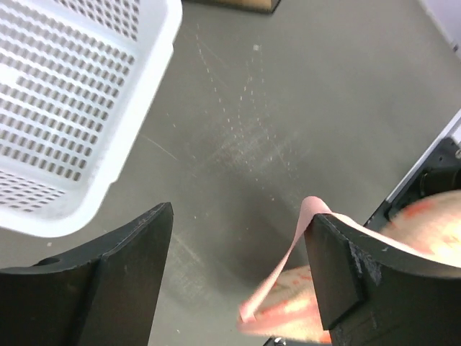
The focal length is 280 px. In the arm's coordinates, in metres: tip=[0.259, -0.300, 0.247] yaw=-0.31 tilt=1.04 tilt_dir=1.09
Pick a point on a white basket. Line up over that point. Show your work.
White basket: at (83, 63)
Spot straight below the gripper: (189, 212)
Gap right in the image ≈ -0.134 m
Gap up in the image ≈ 0.178 m
Image right, in the arm's axes = (cos(yaw), sin(yaw)) = (cos(-0.31), sin(-0.31)) = (0.952, -0.305)
Image up, in the arm's axes = (-sin(yaw), cos(yaw)) = (0.305, 0.952)
Move = gap right × image right + gap up × image up = -0.134 × (0.952, -0.305) + 0.178 × (0.305, 0.952) = (-0.073, 0.210) m
Goal = tip + move = (0.259, -0.300) + (-0.073, 0.210) = (0.186, -0.090) m
Length of the move = √((-0.073)² + 0.210²) = 0.222 m
Lined up before moving (within 0.02 m)? 0.222 ≥ 0.02, so no
